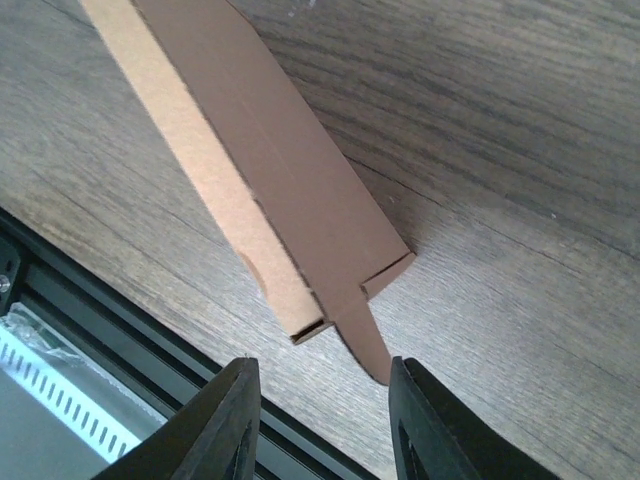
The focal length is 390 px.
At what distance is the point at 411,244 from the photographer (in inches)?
9.56

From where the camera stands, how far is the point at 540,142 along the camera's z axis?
218mm

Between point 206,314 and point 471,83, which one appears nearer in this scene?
point 471,83

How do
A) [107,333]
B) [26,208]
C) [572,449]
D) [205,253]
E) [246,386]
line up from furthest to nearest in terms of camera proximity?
[26,208] > [107,333] > [205,253] > [572,449] > [246,386]

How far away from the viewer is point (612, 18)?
0.20m

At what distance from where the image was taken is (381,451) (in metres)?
0.25

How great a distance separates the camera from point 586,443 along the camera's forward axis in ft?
0.71

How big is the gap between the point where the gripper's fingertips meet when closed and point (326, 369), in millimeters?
177

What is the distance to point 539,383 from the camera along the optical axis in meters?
0.22

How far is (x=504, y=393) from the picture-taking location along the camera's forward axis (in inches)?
9.02

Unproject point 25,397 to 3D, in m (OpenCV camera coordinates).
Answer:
(-0.270, 0.146, 0.357)

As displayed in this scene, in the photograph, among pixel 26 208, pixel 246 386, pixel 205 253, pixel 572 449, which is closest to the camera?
pixel 246 386

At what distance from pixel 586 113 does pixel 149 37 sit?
0.22 metres

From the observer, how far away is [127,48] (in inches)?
5.31

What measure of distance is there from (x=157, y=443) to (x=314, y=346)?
21.4 centimetres

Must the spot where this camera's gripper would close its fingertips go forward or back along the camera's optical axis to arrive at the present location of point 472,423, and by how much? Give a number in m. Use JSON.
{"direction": "back", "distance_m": 0.033}

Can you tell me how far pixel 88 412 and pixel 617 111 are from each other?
1.432 feet

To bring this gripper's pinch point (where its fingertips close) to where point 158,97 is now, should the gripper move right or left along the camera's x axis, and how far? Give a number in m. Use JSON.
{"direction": "left", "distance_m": 0.056}

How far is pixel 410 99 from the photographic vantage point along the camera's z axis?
0.785 ft

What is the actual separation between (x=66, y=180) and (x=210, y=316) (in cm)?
17.8

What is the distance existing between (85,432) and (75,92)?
291mm

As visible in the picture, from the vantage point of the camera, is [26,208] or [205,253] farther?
[26,208]

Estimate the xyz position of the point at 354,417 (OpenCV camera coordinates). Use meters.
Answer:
(0.024, 0.119, 0.259)

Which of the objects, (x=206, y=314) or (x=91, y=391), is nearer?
(x=206, y=314)

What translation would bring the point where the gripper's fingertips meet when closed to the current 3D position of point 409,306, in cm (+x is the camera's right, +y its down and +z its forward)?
(5.6, 0.7, 15.0)

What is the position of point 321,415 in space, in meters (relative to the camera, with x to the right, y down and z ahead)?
(0.002, 0.121, 0.267)

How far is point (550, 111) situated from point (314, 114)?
13.9 cm
